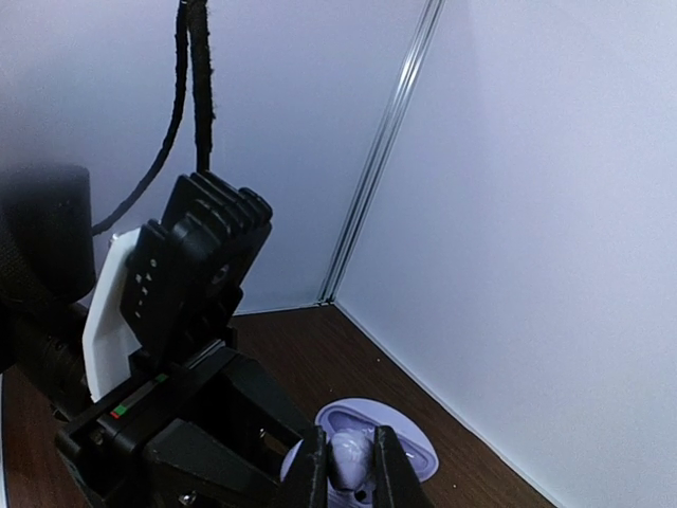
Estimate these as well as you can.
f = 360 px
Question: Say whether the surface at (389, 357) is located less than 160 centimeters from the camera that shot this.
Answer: Yes.

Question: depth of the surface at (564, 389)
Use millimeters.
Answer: 491

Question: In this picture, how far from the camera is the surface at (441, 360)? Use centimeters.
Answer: 67.4

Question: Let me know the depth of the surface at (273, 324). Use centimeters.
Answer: 70.5

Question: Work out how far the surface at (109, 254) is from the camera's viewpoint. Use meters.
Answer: 0.087

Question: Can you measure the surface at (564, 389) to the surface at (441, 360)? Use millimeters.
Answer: 253

